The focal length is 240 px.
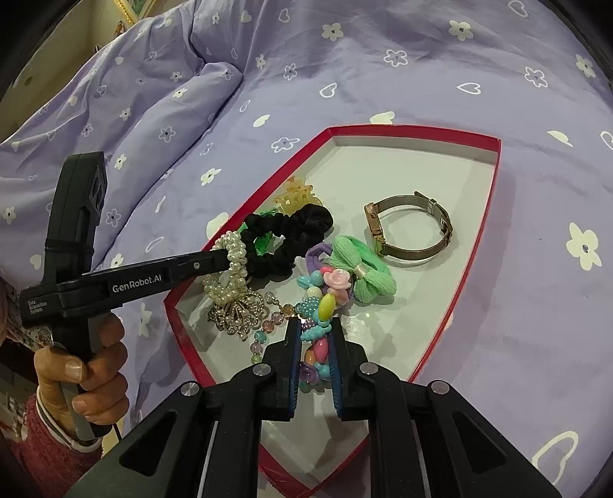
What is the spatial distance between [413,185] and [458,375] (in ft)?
0.52

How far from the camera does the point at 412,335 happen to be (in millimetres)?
119

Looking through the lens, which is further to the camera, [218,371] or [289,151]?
[289,151]

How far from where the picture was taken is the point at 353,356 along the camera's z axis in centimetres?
8.9

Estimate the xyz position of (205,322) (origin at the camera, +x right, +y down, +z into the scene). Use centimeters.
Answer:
(-9.7, 5.4, 19.6)

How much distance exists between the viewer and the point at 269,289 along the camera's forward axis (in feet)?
0.60

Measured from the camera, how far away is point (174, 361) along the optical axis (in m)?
0.17

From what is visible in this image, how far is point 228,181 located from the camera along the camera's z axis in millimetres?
319

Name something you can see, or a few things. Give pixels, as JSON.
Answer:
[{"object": "coloured bead bracelet", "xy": [322, 302]}]

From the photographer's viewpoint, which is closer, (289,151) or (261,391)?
(261,391)

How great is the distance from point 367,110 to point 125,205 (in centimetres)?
55.9

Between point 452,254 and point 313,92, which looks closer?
point 452,254

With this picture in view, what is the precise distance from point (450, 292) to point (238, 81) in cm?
73.3

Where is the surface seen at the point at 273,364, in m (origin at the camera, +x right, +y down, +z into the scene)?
(-0.015, 0.040, 0.086)

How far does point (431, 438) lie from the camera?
0.05 m

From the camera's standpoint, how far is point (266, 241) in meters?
0.20

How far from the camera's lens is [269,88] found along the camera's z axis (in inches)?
17.20

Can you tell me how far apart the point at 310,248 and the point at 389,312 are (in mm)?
78
